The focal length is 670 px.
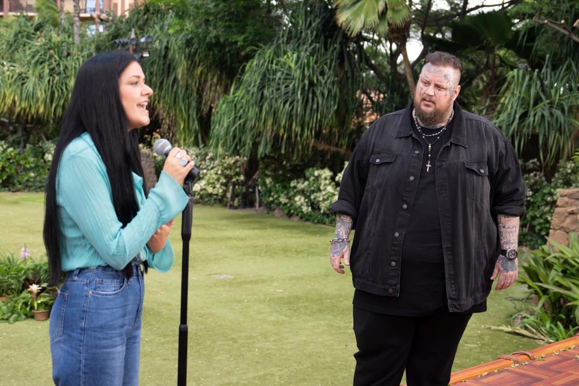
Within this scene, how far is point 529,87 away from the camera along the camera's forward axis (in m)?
9.74

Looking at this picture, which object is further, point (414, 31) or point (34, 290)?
point (414, 31)

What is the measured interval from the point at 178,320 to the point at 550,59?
7046mm

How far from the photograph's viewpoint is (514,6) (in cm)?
1175

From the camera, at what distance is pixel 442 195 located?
281 centimetres

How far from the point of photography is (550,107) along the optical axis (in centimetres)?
951

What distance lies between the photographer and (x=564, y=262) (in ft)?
17.4

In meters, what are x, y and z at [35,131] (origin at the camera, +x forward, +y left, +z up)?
(19.28, 7.28, 1.77)

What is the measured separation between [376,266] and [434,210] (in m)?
0.34

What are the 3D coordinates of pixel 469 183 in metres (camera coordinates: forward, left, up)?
(2.84, -0.76, 0.04)

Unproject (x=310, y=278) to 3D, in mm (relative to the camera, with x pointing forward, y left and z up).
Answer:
(7668, -244, -979)

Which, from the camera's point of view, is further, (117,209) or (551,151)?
(551,151)

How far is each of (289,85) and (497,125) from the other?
3.83 m

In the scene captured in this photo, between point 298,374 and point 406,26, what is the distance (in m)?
8.09

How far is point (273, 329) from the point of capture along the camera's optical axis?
219 inches

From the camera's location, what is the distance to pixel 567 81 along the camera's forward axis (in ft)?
32.2

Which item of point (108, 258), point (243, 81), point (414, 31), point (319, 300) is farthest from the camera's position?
point (414, 31)

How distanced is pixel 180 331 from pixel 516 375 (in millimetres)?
2367

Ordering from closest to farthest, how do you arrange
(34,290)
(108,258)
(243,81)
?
(108,258) < (34,290) < (243,81)

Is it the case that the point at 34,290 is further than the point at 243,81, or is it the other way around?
the point at 243,81

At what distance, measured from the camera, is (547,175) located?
10.4 meters

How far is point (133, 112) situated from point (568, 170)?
879 centimetres

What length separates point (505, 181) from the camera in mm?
2979
